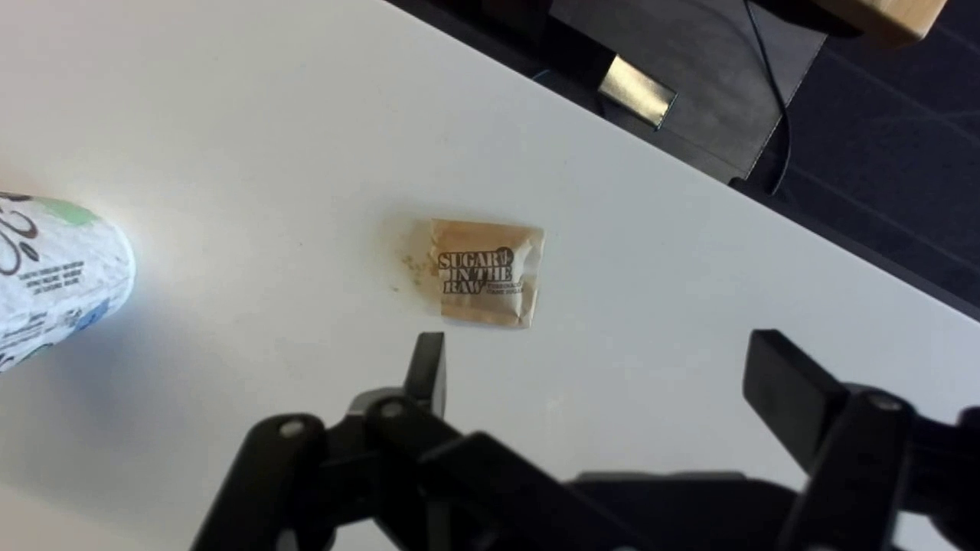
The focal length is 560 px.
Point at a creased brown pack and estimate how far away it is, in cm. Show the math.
Pixel: (485, 255)
Opposite edges: (437, 269), (537, 278)
Size in pixels = sqrt((537 - 437)**2 + (278 - 269)**2) = 100 px
Physical size ~ 5.0 cm
Depth = focal length * physical size / size in pixels = 560 * 5.0 / 100 = 28.0 cm
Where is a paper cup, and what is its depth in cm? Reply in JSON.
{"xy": [66, 253], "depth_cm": 21.8}
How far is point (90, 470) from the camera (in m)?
0.29
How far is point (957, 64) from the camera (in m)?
1.02
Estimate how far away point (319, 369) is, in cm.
28.4
